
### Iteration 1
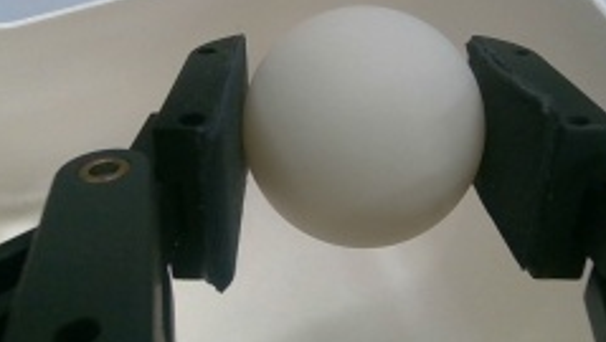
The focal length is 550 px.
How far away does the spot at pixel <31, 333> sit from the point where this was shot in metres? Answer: Around 0.055 metres.

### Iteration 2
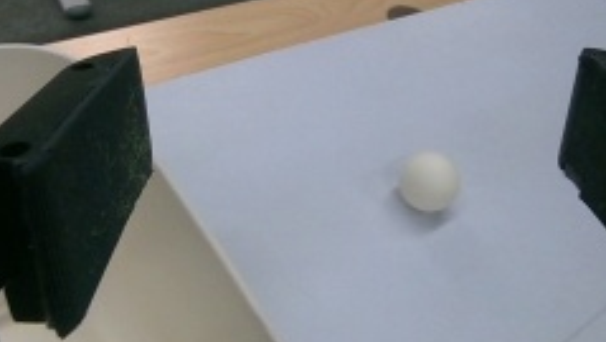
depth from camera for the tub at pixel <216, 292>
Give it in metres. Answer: Roughly 0.170 metres from the viewpoint.
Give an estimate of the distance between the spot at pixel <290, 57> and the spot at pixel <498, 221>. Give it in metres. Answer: Somewhere around 0.213 metres.
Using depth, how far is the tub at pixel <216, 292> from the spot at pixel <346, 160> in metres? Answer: Around 0.234 metres.
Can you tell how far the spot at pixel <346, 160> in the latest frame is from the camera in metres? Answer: It's 0.393 metres away.

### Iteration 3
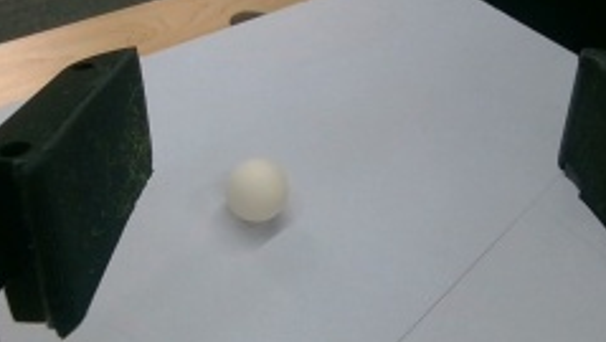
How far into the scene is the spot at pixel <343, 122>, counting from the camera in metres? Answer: Estimated at 0.441 metres.
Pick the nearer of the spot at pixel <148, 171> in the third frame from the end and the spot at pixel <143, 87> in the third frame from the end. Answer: The spot at pixel <148, 171> in the third frame from the end is in front.

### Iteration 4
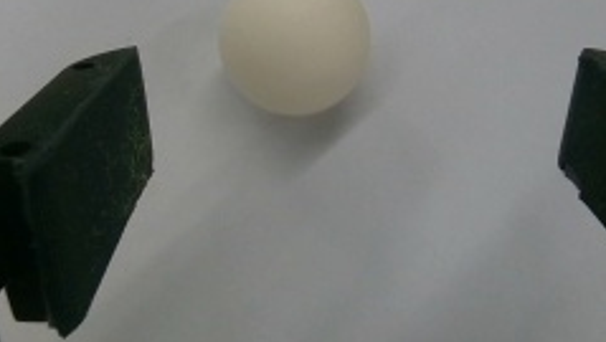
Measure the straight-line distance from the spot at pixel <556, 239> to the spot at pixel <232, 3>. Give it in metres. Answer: Around 0.108 metres, point to point.
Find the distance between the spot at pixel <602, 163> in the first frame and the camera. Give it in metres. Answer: Looks like 0.080 metres.

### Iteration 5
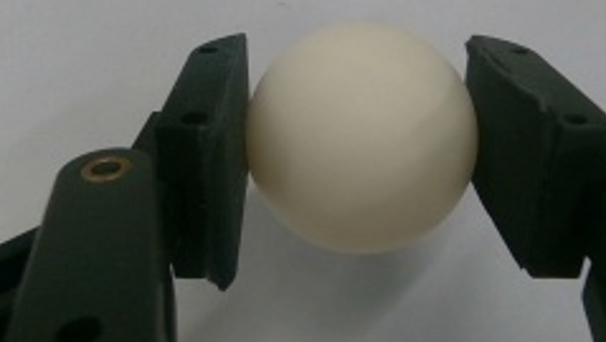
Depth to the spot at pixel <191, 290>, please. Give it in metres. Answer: The depth is 0.121 metres.
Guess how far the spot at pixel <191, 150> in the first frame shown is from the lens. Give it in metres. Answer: Approximately 0.081 metres.
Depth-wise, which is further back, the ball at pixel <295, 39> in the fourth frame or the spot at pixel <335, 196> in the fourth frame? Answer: The spot at pixel <335, 196> in the fourth frame, by depth.
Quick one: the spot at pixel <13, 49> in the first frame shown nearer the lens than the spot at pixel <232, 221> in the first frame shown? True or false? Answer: false
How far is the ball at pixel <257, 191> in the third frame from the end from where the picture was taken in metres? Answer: It's 0.336 metres away.
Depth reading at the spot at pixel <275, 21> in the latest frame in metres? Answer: Roughly 0.142 metres.
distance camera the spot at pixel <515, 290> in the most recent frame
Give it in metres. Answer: 0.126 metres or so.
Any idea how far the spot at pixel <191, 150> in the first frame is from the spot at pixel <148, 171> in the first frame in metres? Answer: Close to 0.007 metres.
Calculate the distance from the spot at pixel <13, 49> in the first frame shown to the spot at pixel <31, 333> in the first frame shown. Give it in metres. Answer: That's roughly 0.146 metres.
